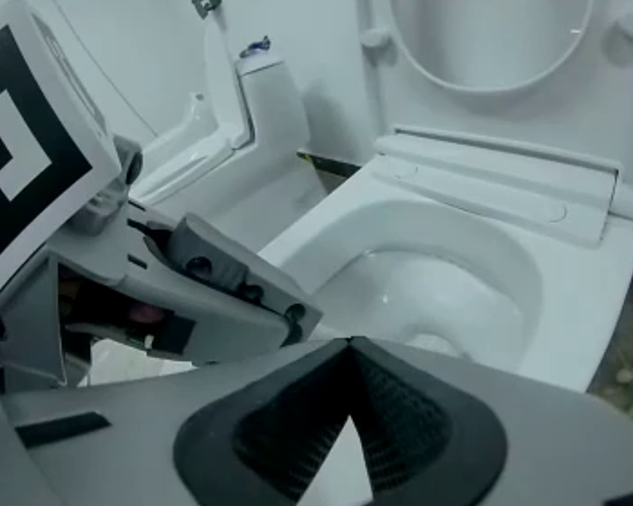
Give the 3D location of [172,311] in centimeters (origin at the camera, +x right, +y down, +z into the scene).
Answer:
(-5.6, 2.4, 10.4)

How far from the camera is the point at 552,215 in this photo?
8.13 inches

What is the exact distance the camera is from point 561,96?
168 millimetres

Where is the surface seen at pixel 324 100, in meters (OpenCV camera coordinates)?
(0.023, -0.616, 0.993)

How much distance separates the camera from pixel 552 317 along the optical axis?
0.168m

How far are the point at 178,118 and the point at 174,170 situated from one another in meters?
1.593

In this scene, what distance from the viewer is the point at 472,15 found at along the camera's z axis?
8.52 inches

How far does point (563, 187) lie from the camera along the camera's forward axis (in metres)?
0.201

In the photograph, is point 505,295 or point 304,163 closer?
point 505,295

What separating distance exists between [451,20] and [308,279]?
15.33 inches

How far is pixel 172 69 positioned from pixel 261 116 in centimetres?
187.6

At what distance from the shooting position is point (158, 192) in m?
0.782

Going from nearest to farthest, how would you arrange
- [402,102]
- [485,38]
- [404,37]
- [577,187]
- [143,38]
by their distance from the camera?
1. [577,187]
2. [485,38]
3. [404,37]
4. [402,102]
5. [143,38]

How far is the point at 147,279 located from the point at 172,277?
0.016 meters

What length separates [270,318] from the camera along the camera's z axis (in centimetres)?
14.7

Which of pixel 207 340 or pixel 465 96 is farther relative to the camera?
pixel 465 96

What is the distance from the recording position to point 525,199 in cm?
23.2

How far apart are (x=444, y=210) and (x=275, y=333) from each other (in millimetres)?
257

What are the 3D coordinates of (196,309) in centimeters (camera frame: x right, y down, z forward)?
(-4.9, 2.4, 11.0)

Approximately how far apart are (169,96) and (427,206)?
2548 millimetres

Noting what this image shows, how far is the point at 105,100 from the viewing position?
1.769 m

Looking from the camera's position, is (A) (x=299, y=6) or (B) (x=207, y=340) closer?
(B) (x=207, y=340)

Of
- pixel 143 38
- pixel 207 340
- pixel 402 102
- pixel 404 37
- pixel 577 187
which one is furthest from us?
pixel 143 38
